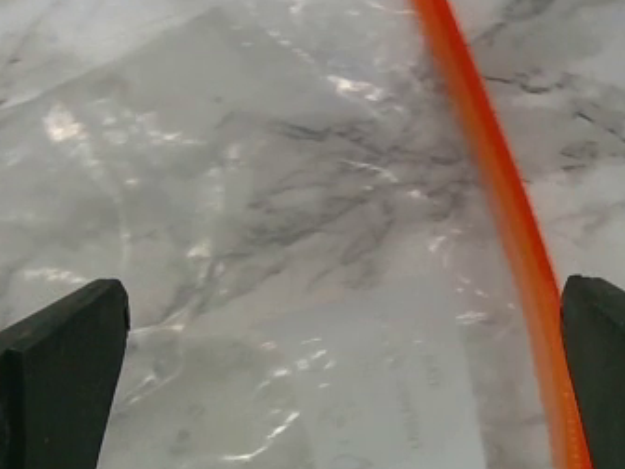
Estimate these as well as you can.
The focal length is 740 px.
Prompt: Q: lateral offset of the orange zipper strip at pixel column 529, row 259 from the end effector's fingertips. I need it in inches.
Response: right by 2.7 inches

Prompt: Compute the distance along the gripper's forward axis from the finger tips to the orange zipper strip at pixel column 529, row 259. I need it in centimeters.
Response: 8.3 centimeters

